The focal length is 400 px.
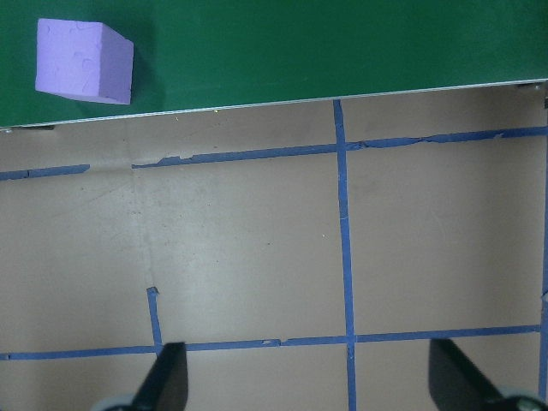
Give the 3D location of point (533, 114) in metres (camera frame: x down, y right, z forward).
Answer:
(-0.103, 0.292, 0.449)

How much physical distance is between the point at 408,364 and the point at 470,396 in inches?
17.04

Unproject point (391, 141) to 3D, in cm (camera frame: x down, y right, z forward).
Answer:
(-7.4, 13.3, 46.1)

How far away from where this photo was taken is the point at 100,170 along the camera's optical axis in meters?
0.482

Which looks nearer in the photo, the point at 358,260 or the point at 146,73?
the point at 146,73

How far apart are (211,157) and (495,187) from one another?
0.336 m

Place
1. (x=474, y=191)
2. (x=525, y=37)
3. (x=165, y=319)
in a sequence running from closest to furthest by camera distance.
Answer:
(x=525, y=37) < (x=474, y=191) < (x=165, y=319)

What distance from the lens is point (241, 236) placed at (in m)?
0.488

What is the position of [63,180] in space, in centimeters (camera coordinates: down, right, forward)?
(-3.0, -26.3, 48.6)

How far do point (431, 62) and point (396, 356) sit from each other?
13.88 inches

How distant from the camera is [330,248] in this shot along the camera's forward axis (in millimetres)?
485

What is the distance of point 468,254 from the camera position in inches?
18.85

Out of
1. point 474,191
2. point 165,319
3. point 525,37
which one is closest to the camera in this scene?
point 525,37

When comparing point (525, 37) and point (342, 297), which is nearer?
point (525, 37)

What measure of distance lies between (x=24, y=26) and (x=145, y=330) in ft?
1.214

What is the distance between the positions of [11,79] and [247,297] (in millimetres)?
349

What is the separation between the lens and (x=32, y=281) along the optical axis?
20.06 inches

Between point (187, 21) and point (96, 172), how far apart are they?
21.9 cm

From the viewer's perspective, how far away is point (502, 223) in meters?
0.471

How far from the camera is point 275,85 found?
1.246ft

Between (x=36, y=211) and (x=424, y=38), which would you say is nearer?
(x=424, y=38)

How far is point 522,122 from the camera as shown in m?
0.451

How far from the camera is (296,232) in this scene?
0.484 metres
